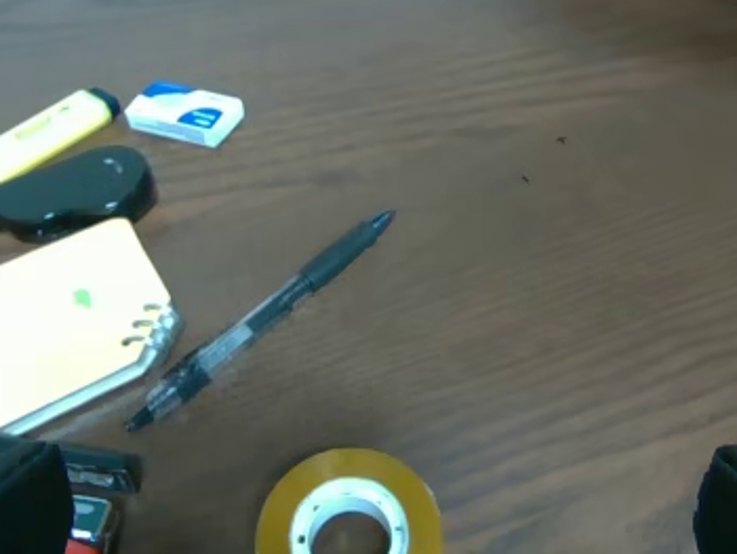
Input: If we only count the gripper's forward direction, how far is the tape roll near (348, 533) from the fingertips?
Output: The forward distance from the fingertips along the approach axis to the tape roll near (348, 533) is 83 mm.
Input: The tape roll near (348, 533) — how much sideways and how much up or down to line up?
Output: The in-plane displacement between the gripper axis and the tape roll near (348, 533) amounts to 9 mm left and 108 mm down.
